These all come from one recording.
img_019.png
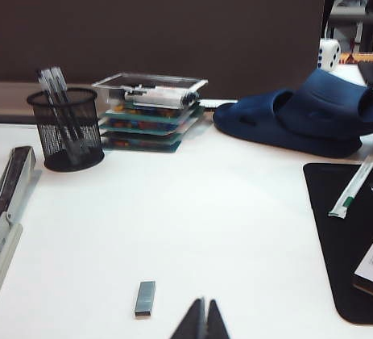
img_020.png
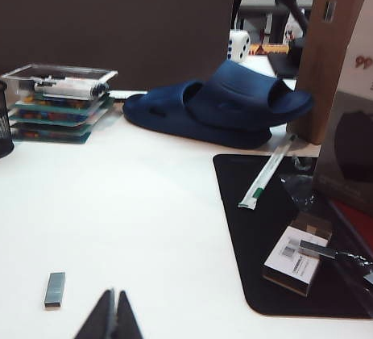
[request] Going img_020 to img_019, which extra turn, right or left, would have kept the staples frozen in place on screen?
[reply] right
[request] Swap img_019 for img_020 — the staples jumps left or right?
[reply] left
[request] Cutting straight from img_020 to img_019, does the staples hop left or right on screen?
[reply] right
